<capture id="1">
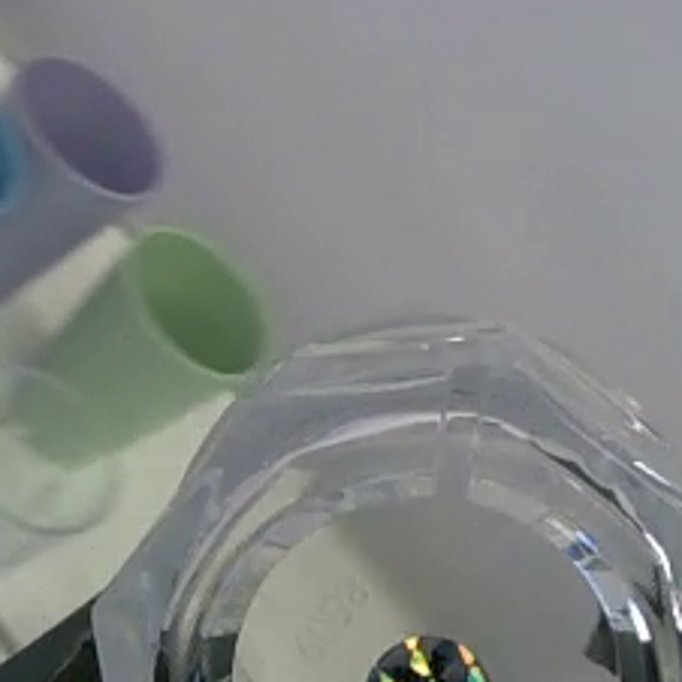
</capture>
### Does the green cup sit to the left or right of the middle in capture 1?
left

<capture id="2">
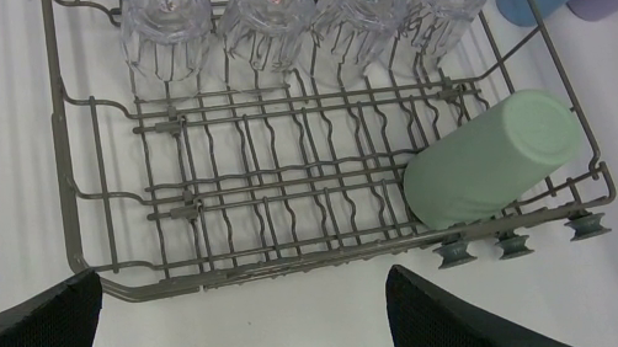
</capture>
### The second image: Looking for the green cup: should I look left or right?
right

